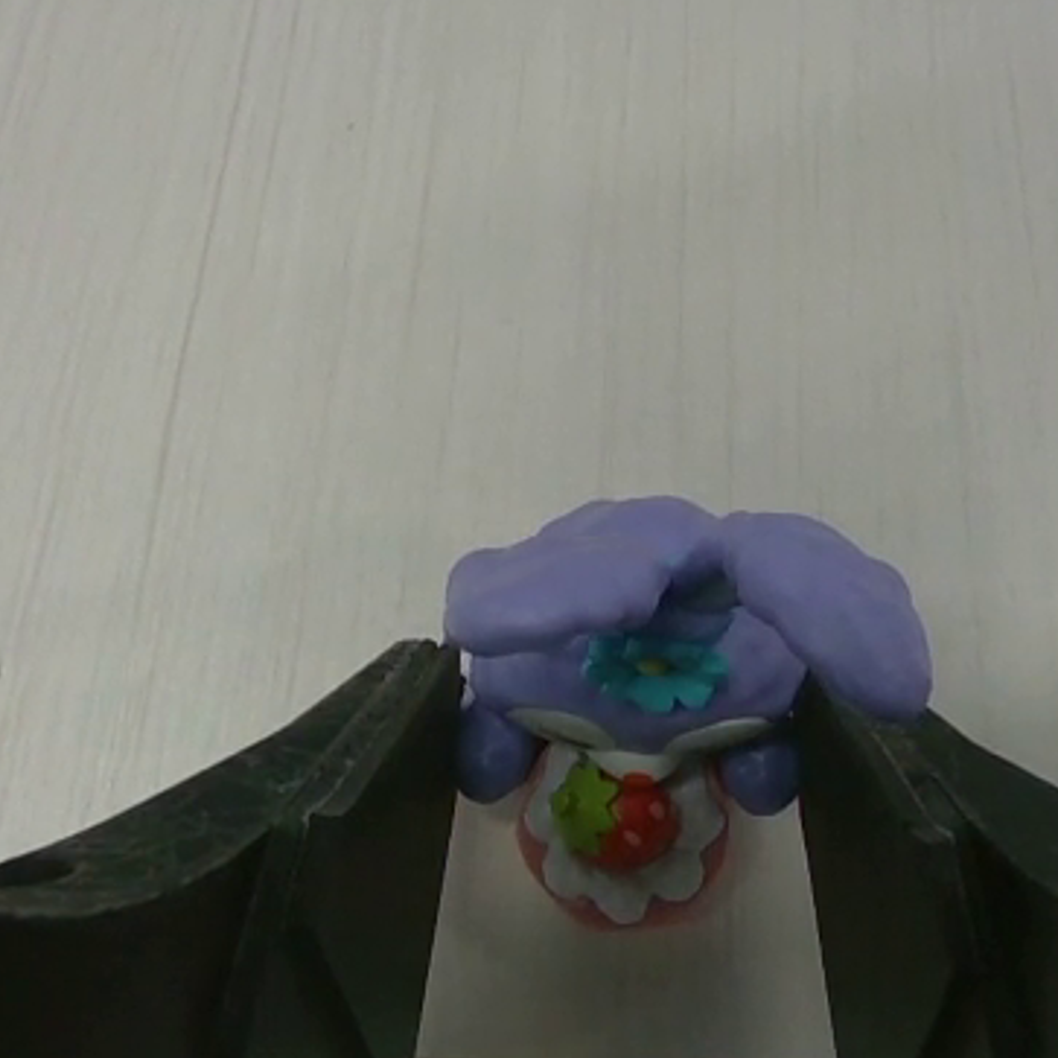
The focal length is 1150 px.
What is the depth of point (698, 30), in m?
0.209
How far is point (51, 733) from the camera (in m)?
0.157
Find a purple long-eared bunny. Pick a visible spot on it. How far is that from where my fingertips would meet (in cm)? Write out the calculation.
Where the fingertips would meet: pixel (607, 607), depth ≈ 14.9 cm
Purple long-eared bunny: pixel (657, 625), depth ≈ 11.2 cm
Forward = object depth - fingertip depth = 11.2 - 14.9 = -3.7 cm
Right of the fingertips ≈ 0.6 cm
Down from the fingertips ≈ -0.3 cm
Total distance = √(forward² + right² + down²) = √((-3.7)² + 0.6² + (-0.3)²) = 3.8 cm
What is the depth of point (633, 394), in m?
0.182
